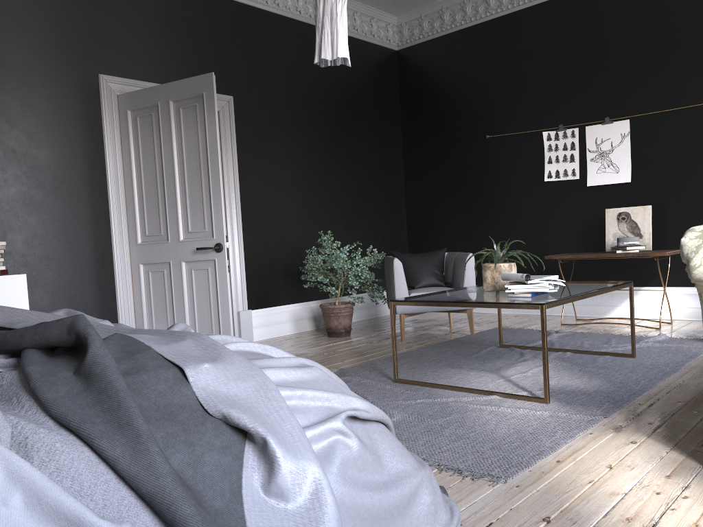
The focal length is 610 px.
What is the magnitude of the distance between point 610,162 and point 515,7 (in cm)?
214

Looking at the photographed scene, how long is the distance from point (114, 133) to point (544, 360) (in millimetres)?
4046

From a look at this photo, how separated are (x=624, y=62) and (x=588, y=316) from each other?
2695mm

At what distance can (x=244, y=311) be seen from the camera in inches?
246

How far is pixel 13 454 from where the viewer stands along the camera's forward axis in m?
1.12

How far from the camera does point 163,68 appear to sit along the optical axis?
223 inches

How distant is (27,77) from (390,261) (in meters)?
3.46

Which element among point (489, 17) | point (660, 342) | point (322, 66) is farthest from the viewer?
point (489, 17)

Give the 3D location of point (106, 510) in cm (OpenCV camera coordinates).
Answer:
(-47, 45, 116)

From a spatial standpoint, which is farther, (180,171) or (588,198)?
(588,198)

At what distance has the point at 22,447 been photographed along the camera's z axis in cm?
119

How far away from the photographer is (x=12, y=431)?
47.7 inches

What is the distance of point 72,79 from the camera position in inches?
198

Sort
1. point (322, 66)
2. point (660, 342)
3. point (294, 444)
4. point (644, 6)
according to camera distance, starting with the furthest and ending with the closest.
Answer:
point (644, 6) → point (660, 342) → point (322, 66) → point (294, 444)

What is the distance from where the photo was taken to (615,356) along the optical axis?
14.8 feet

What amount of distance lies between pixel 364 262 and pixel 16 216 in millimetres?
3115

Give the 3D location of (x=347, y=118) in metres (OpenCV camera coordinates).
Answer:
(-0.05, -1.93, 7.48)

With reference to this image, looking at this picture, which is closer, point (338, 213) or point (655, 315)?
point (655, 315)

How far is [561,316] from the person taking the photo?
20.4 ft

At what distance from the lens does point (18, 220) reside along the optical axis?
4723mm

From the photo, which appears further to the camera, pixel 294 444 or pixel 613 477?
pixel 613 477

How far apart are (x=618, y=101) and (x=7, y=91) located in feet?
18.7

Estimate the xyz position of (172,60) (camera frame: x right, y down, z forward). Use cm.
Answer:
(-168, -202, 572)
